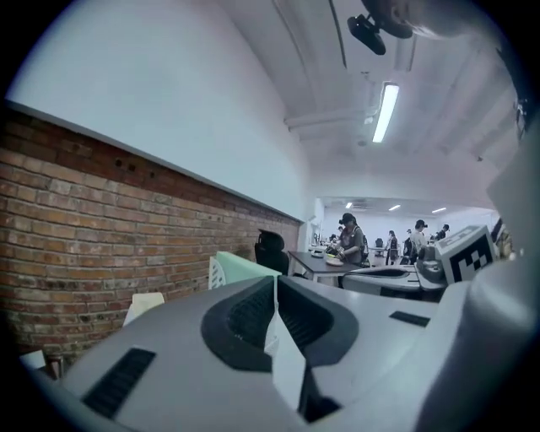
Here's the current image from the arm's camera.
Range to the point near (x=240, y=267)? I need it in m. Reply in plain English.
Close to 0.32m.
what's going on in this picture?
a wide fisheye view from a gripper shows a large room with a brick and white wall on the left and several people standing around tables in the background.
How far does point (x=213, y=175) lie from the point of view of this shot? I need it in m. Reply in plain English.
It's roughly 0.75m from the lens.
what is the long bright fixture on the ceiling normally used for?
it's used to light up the room.
Please report the distance between the lens and point (x=231, y=279). I need it in m. Reply in plain English.
The depth is 0.33m.
